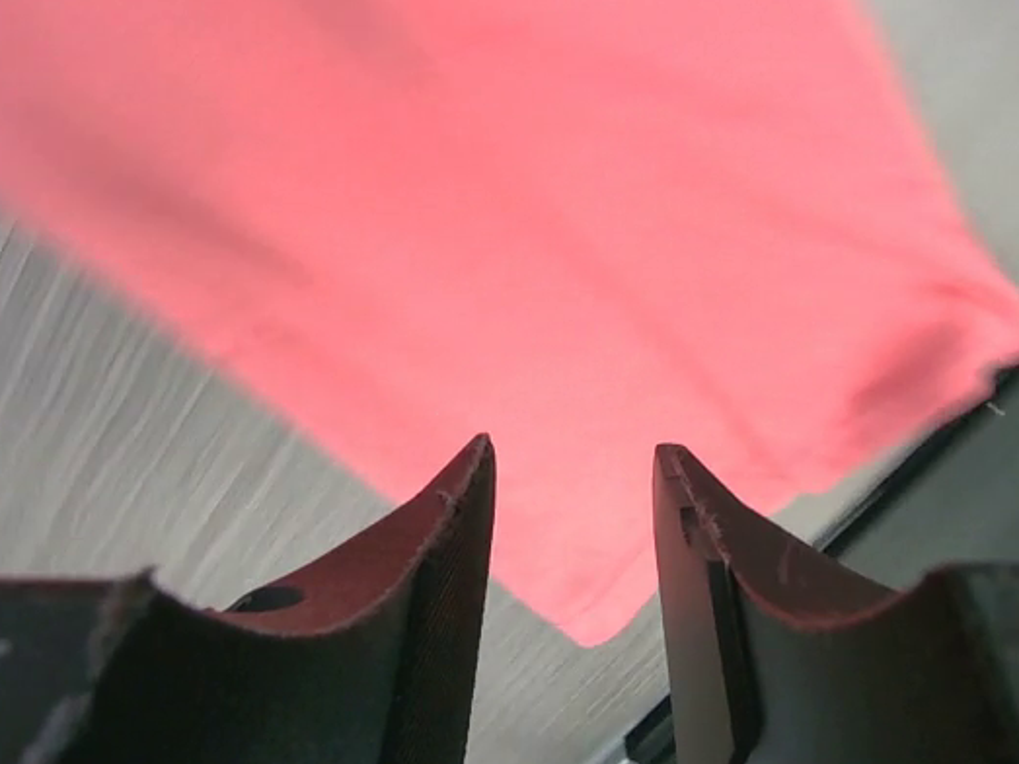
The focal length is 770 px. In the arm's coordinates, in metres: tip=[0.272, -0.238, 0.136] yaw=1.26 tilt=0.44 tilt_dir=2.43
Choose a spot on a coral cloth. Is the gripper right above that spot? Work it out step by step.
Coral cloth: pixel (552, 168)
Where the gripper would land: (514, 245)
Error right in the picture ≈ 0.014 m
Error up in the picture ≈ 0.025 m
Picture right, in the arm's axes = (cos(yaw), sin(yaw)) = (cos(1.26), sin(1.26)) = (0.306, 0.952)
Picture up, in the arm's axes = (-sin(yaw), cos(yaw)) = (-0.952, 0.306)
Move = error right × picture right + error up × picture up = 0.014 × (0.306, 0.952) + 0.025 × (-0.952, 0.306) = (-0.020, 0.021) m
Target = tip + move = (0.272, -0.238) + (-0.020, 0.021) = (0.252, -0.217) m
Length of the move = √((-0.020)² + 0.021²) = 0.029 m
Lined up (within 0.02 m)? 0.029 ≥ 0.02, so no
